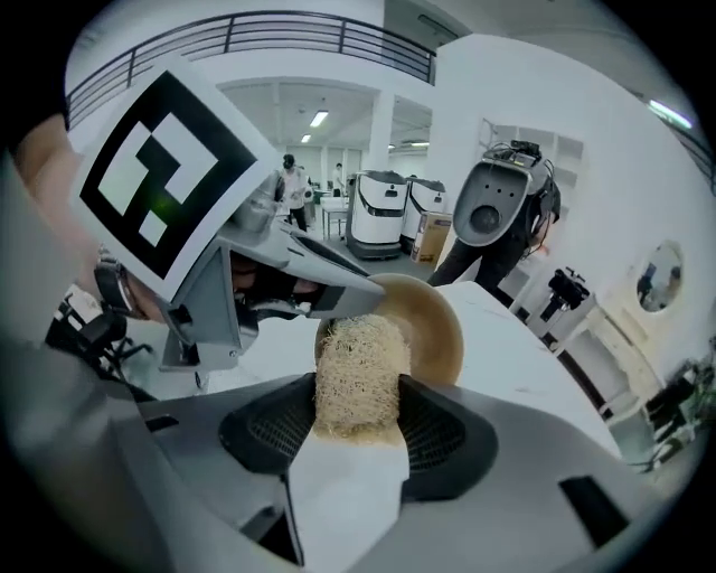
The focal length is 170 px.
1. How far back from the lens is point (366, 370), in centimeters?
Roughly 9.4 cm
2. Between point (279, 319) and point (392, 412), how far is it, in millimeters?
Roughly 293 mm
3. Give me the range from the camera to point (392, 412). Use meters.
Roughly 0.082 m
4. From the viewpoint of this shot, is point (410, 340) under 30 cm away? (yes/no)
Yes
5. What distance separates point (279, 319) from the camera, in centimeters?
Roughly 31.7 cm
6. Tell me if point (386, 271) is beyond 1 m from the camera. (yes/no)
Yes
